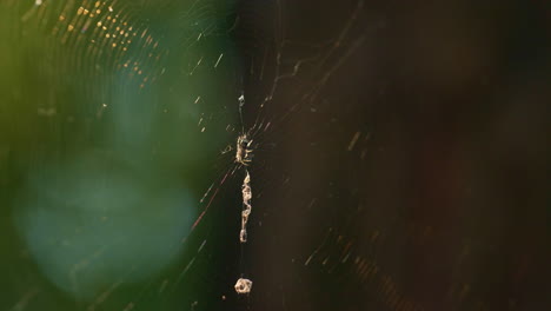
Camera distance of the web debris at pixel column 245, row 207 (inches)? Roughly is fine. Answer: 8 in
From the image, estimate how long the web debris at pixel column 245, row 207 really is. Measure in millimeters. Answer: 20 mm
